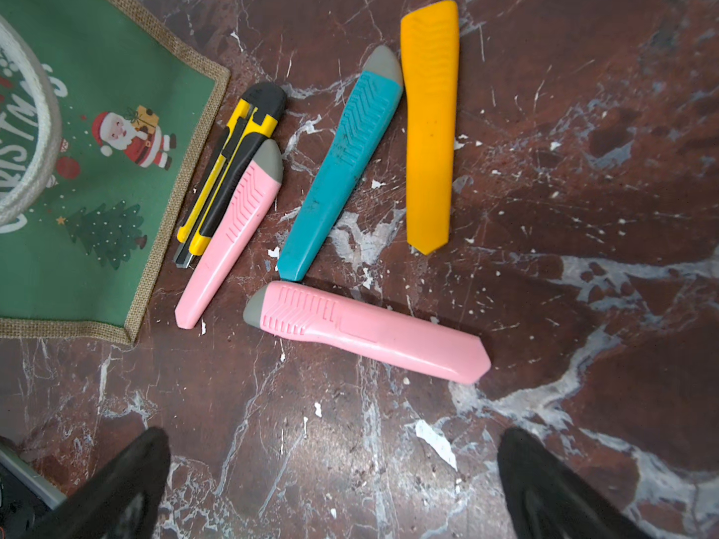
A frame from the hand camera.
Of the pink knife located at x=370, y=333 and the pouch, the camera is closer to the pink knife.
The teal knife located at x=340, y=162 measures 2.7 cm across.
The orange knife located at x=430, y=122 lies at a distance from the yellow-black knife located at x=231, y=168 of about 15.2 cm.
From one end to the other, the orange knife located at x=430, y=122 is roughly 14.0 cm.
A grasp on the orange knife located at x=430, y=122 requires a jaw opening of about 2.8 cm.
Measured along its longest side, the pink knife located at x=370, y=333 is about 15.3 cm.
